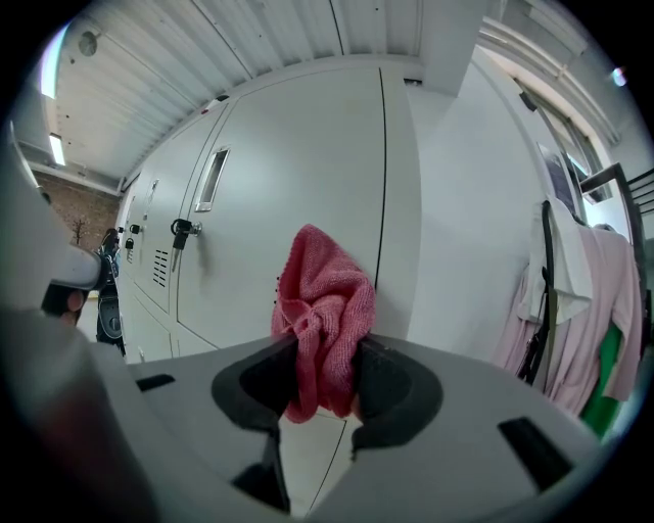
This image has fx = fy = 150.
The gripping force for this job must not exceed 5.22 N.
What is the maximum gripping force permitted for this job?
The maximum permitted gripping force is 5.22 N.
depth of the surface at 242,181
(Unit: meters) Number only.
0.159
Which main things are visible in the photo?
The photo shows a pink knitted cloth held by black gripper jaws, a row of white lockers or cabinets, and some hanging clothes.
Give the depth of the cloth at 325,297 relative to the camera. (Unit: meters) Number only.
0.102
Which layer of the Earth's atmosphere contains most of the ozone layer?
The stratosphere contains most of the ozone layer.
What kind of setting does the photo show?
The photo shows an indoor space with white locker-like cabinets beneath a pale, ribbed ceiling.
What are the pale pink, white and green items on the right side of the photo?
They appear to be pieces of clothing that are hanging up.
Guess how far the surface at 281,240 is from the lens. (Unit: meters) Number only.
0.138
